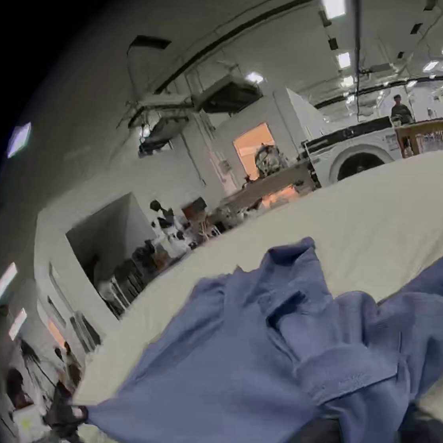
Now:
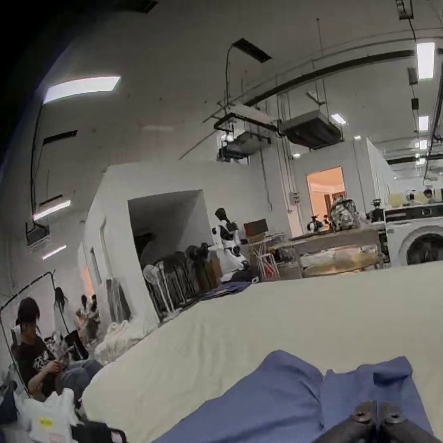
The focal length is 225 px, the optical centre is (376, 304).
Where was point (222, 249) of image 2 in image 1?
[166, 239]
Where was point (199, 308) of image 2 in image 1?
[148, 287]
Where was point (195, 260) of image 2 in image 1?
[144, 260]
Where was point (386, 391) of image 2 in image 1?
[289, 263]
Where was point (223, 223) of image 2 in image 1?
[160, 214]
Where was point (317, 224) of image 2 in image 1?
[251, 182]
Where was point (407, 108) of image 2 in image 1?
[325, 50]
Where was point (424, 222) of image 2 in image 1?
[348, 143]
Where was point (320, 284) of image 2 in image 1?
[252, 223]
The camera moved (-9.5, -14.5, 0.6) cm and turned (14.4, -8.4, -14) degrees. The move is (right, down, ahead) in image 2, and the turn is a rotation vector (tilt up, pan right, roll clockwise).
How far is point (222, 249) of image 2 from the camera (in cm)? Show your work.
In image 1: (166, 239)
Lens distortion: too large to triangulate
Depth by eye ≈ 338.4 cm
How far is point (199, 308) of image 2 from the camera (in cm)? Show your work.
In image 1: (148, 287)
Lens distortion: too large to triangulate
Depth by eye ≈ 96.8 cm
